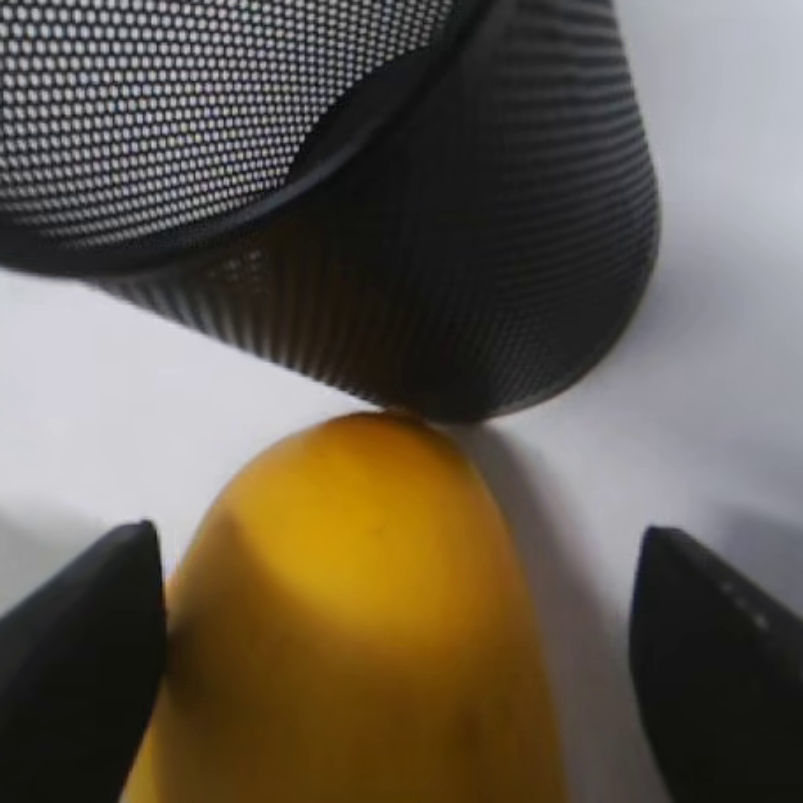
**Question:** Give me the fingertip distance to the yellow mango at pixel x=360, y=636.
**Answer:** 1.5 centimetres

